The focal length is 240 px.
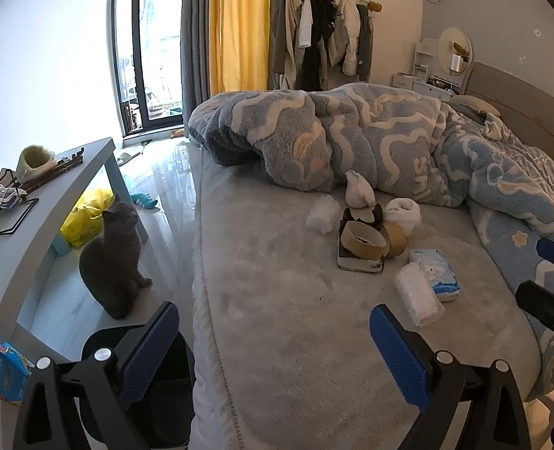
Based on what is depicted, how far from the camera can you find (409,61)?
5.949 feet

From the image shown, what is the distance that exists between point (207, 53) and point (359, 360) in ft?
6.442

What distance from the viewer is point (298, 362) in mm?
173

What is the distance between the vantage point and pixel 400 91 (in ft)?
1.415

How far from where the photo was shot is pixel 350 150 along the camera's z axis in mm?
358

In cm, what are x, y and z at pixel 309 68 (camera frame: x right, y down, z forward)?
(24.8, -118.2, 154.3)

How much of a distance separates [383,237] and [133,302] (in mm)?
758

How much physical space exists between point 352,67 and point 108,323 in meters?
2.277

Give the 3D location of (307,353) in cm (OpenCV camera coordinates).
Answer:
(2.6, 10.6, 17.9)

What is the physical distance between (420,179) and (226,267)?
14.16 inches

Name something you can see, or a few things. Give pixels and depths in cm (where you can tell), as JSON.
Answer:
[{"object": "cat", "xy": [111, 259], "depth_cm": 57.7}, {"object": "grey worktop", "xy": [39, 212]}, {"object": "rumpled quilt", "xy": [353, 142], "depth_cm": 35.8}]

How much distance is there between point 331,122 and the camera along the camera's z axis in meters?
0.365

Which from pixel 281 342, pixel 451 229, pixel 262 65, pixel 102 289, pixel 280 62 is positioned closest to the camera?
pixel 281 342

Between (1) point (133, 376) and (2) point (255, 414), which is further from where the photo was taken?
(2) point (255, 414)

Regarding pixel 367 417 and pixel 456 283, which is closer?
pixel 367 417

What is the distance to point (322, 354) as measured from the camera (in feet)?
0.583

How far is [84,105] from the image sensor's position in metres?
1.105

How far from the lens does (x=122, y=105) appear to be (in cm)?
170.7
